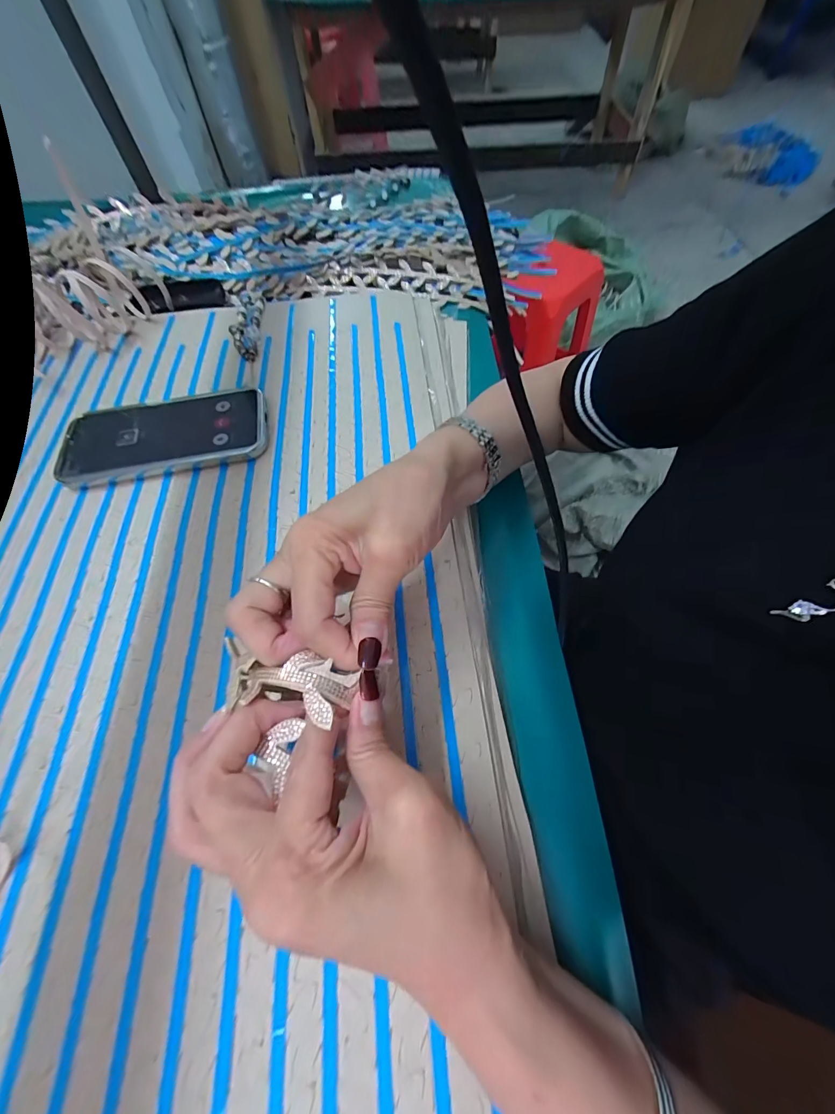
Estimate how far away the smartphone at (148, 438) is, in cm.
33.1
